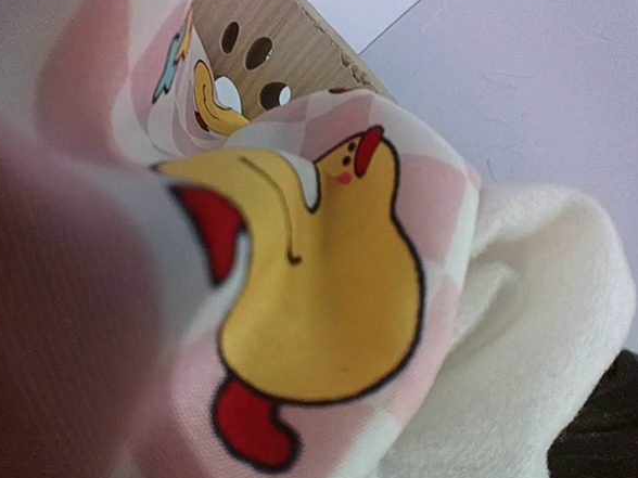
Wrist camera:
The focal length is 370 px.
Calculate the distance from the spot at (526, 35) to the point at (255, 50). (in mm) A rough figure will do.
487 mm
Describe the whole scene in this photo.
A close-up shows a pink-and-white checked cloth printed with yellow cartoon ducks that have red bills and feet. Fluffy white material sits beside it, and a wood-grain panel with holes is behind it. The background is a plain pale surface, with something dark in the lower right corner.
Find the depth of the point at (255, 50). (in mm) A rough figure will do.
122 mm
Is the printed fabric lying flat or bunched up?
The printed fabric is bunched up in folds rather than lying flat.
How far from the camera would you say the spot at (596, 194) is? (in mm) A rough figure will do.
381 mm
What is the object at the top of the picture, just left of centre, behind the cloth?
A wood-grain panel with holes
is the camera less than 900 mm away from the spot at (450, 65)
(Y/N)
Y
